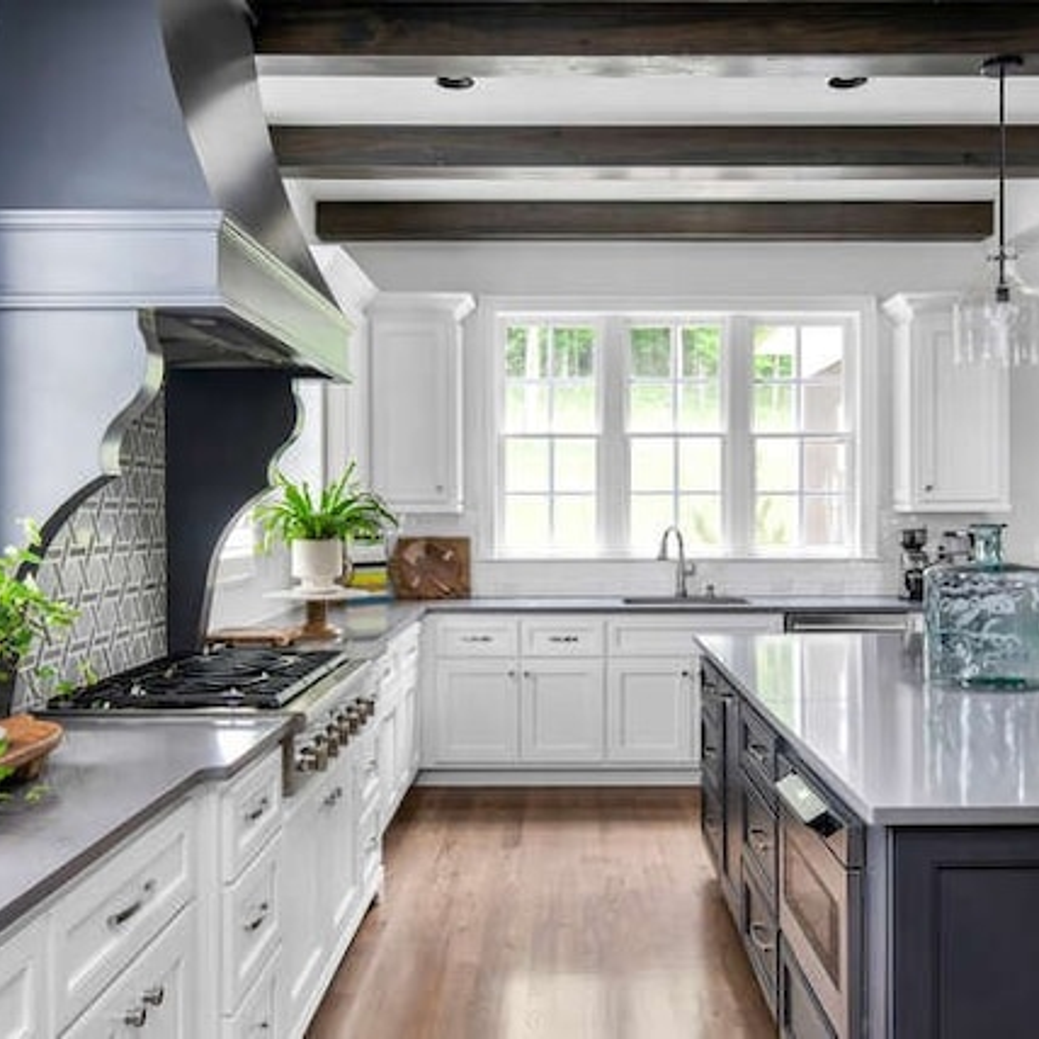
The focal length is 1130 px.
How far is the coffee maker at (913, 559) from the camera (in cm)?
574.2
